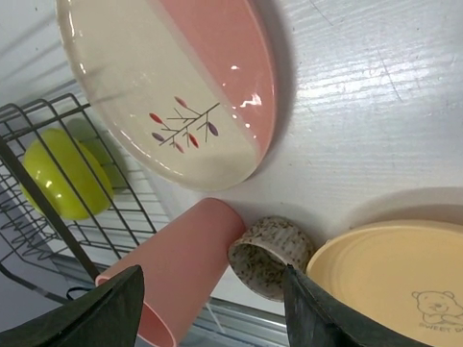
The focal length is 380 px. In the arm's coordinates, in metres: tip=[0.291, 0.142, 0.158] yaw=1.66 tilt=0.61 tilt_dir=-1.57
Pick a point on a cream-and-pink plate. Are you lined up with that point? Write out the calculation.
Cream-and-pink plate: pixel (169, 86)
Spot straight below the gripper: (355, 113)
Gap right in the image ~ -0.151 m
Gap up in the image ~ -0.024 m, ignoring height (the point only appears above the landing spot because of the viewpoint)
Image right, in the arm's axes = (cos(yaw), sin(yaw)) = (cos(1.66), sin(1.66)) = (-0.089, 0.996)
Image up, in the arm's axes = (-sin(yaw), cos(yaw)) = (-0.996, -0.089)
Move = gap right * image right + gap up * image up = -0.151 * (-0.089, 0.996) + (-0.024) * (-0.996, -0.089) = (0.037, -0.148) m
Target = tip + move = (0.291, 0.142) + (0.037, -0.148) = (0.328, -0.006) m
Distance to move = sqrt(0.037**2 + (-0.148)**2) = 0.153 m
Lined up (within 0.02 m)? 0.153 >= 0.02, so no
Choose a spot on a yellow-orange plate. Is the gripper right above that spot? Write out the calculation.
Yellow-orange plate: pixel (421, 288)
Spot straight below the gripper: (355, 113)
Gap right in the image ~ 0.083 m
Gap up in the image ~ -0.117 m
Image right, in the arm's axes = (cos(yaw), sin(yaw)) = (cos(1.66), sin(1.66)) = (-0.089, 0.996)
Image up, in the arm's axes = (-sin(yaw), cos(yaw)) = (-0.996, -0.089)
Move = gap right * image right + gap up * image up = 0.083 * (-0.089, 0.996) + (-0.117) * (-0.996, -0.089) = (0.109, 0.093) m
Target = tip + move = (0.291, 0.142) + (0.109, 0.093) = (0.400, 0.235) m
Distance to move = sqrt(0.109**2 + 0.093**2) = 0.143 m
Lined up (within 0.02 m)? 0.143 >= 0.02, so no
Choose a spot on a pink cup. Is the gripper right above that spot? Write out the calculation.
Pink cup: pixel (176, 279)
Spot straight below the gripper: (355, 113)
Gap right in the image ~ -0.079 m
Gap up in the image ~ -0.127 m
Image right, in the arm's axes = (cos(yaw), sin(yaw)) = (cos(1.66), sin(1.66)) = (-0.089, 0.996)
Image up, in the arm's axes = (-sin(yaw), cos(yaw)) = (-0.996, -0.089)
Move = gap right * image right + gap up * image up = -0.079 * (-0.089, 0.996) + (-0.127) * (-0.996, -0.089) = (0.134, -0.067) m
Target = tip + move = (0.291, 0.142) + (0.134, -0.067) = (0.425, 0.075) m
Distance to move = sqrt(0.134**2 + (-0.067)**2) = 0.150 m
Lined up (within 0.02 m)? 0.150 >= 0.02, so no
